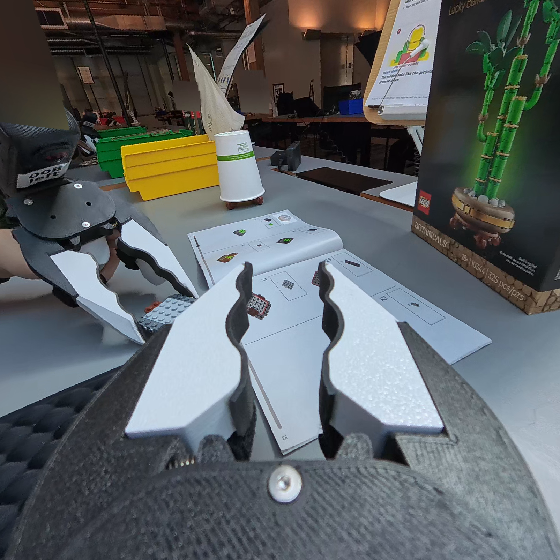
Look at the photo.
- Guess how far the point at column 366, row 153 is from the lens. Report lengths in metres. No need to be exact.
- 2.55 metres
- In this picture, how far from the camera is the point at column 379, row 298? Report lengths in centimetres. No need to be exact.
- 27 centimetres
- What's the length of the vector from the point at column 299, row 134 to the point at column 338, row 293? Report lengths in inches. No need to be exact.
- 133 inches
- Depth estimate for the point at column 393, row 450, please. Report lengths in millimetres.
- 60 millimetres
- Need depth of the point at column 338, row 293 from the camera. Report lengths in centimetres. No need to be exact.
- 11 centimetres
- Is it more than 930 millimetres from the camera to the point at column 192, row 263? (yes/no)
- No
